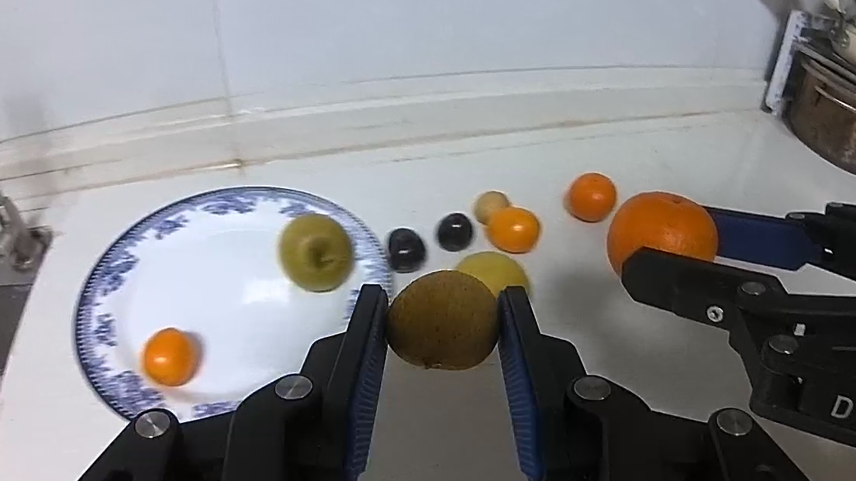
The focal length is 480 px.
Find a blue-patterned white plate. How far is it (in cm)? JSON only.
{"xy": [199, 269], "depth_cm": 30.1}
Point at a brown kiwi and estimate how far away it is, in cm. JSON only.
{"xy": [445, 321], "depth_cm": 10.7}
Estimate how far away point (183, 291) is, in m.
0.284
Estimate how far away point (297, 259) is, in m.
0.274
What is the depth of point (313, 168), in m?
0.422
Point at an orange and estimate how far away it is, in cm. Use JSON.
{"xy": [656, 220], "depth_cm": 15.4}
